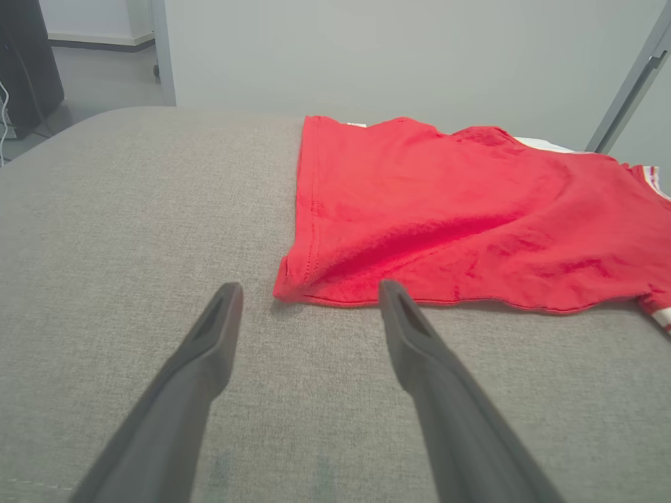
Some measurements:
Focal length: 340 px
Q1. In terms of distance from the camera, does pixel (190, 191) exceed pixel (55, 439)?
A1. Yes

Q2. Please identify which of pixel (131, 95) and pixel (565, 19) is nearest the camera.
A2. pixel (565, 19)

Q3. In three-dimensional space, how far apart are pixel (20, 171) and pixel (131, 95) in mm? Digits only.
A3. 1798

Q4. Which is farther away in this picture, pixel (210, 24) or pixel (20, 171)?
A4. pixel (210, 24)

